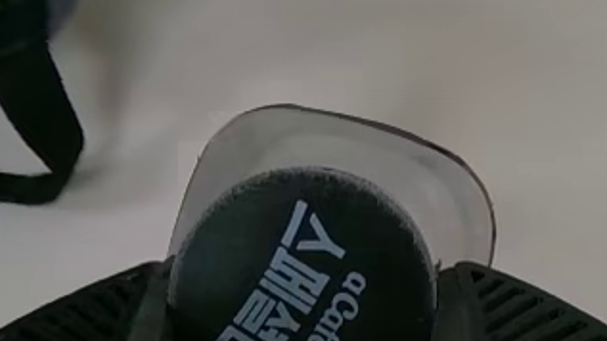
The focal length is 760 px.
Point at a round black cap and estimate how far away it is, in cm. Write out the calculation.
Location: (305, 272)
Endpoints: (171, 300), (433, 300)
Size in the image = 433 - 171 = 262 px
Physical size ≈ 3.7 cm
Depth = focal length · physical size / size in the image = 760 · 3.7 / 262 = 10.7 cm
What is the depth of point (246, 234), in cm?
10.7
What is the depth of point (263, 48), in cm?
34.6
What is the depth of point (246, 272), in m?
0.106
